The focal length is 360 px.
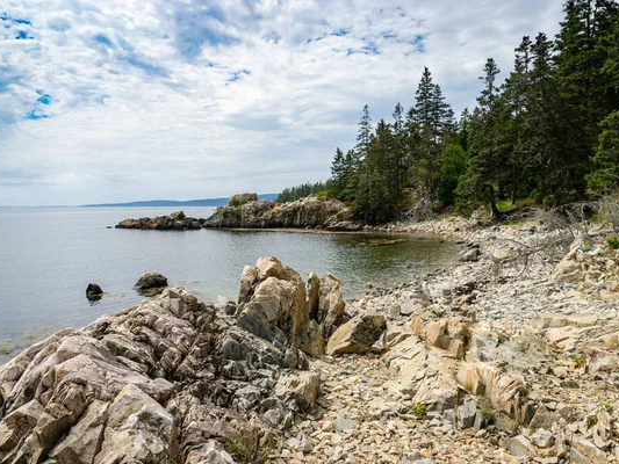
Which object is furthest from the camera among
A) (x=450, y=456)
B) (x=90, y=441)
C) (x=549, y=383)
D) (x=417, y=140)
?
(x=417, y=140)

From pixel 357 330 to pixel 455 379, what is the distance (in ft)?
14.5

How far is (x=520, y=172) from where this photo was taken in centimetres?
4532

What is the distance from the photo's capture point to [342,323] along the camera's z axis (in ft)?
48.1

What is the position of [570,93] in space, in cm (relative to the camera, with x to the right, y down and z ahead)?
(2467, -1309, 3406)

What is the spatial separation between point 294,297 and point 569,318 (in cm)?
881

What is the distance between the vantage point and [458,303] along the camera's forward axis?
17.8 m

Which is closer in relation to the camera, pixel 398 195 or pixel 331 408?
pixel 331 408

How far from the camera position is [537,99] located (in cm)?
3530

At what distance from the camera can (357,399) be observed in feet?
28.6

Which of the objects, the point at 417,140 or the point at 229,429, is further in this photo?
the point at 417,140

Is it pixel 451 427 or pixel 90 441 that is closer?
pixel 90 441

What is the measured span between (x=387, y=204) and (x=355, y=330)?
192ft

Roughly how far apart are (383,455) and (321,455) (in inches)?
44.9

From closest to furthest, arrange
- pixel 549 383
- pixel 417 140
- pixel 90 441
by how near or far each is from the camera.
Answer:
pixel 90 441 < pixel 549 383 < pixel 417 140

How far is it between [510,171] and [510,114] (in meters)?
6.66

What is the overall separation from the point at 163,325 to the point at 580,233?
21368 mm

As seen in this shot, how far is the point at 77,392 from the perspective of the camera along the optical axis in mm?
5668

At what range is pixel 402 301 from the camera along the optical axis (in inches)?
779

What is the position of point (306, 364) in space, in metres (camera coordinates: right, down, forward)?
(-0.09, 3.86, 10.58)

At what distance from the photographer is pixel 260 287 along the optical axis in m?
12.1

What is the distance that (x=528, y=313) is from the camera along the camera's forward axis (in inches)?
536

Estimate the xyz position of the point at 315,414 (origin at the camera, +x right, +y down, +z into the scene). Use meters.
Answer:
(0.14, 4.09, 8.15)
